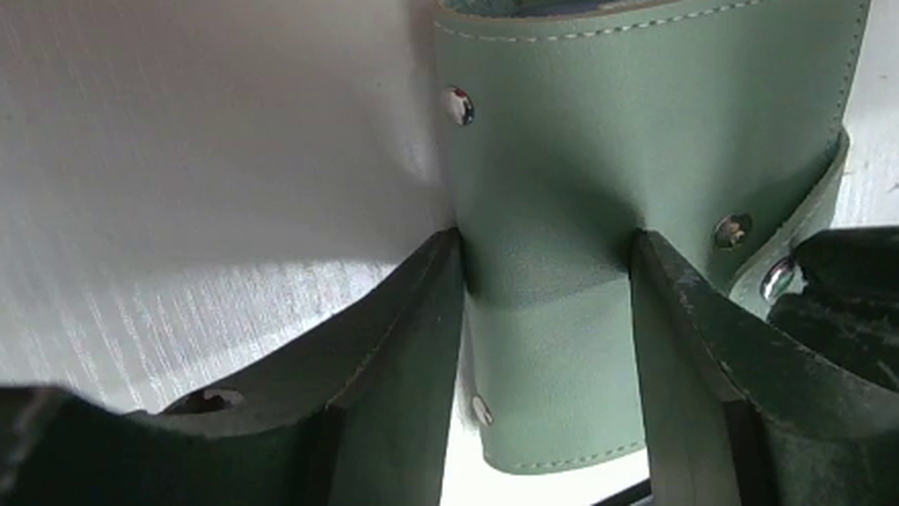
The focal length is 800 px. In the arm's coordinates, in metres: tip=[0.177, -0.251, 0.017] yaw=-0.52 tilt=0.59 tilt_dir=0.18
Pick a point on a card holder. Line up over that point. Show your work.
Card holder: pixel (652, 121)
Going straight down, the gripper lands at: (540, 244)
Error right in the picture ≈ 0.013 m
Error up in the picture ≈ 0.029 m
Picture right, in the arm's axes = (cos(yaw), sin(yaw)) = (cos(-0.52), sin(-0.52)) = (0.868, -0.497)
Picture up, in the arm's axes = (-sin(yaw), cos(yaw)) = (0.497, 0.868)
Move = error right × picture right + error up × picture up = 0.013 × (0.868, -0.497) + 0.029 × (0.497, 0.868) = (0.026, 0.019) m
Target = tip + move = (0.177, -0.251) + (0.026, 0.019) = (0.203, -0.232) m
Distance to move = √(0.026² + 0.019²) = 0.032 m
Lined up already (within 0.02 m)? 0.032 ≥ 0.02, so no
